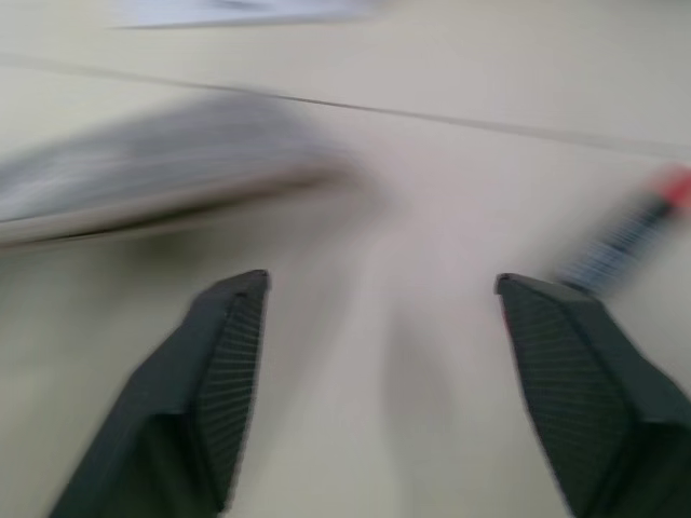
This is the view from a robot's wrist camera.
Between pixel (603,239) and pixel (544,290), which is nearer the lens?
pixel (544,290)
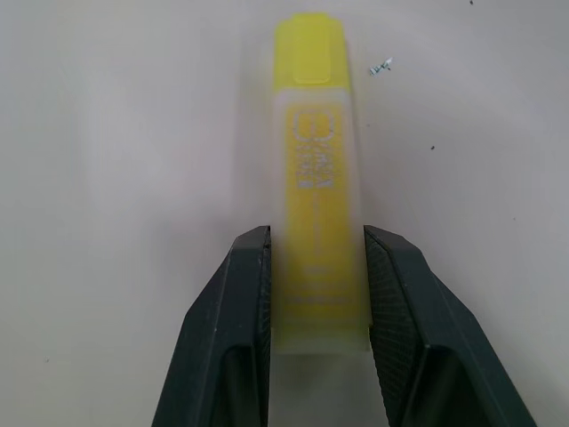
Between pixel (234,51) and the highlighter near (316,179), which is nearer the lens?
the highlighter near (316,179)
